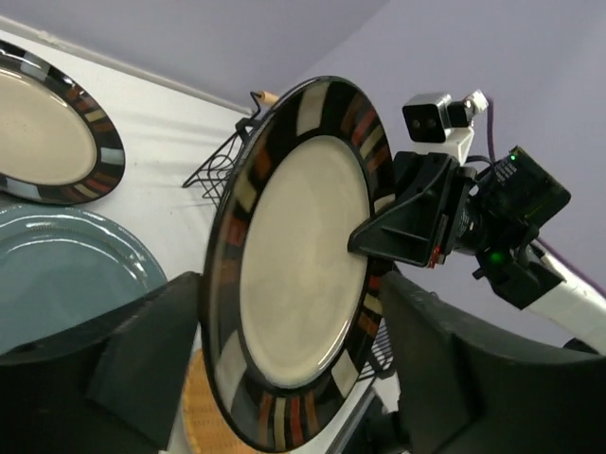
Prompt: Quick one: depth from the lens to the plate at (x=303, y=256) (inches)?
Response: About 9.6 in

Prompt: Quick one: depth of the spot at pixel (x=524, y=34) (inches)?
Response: About 29.8 in

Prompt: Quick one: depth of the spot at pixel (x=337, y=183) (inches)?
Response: About 10.1 in

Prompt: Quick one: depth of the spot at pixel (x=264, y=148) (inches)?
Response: About 6.8 in

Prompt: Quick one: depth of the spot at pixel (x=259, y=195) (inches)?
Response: About 7.2 in

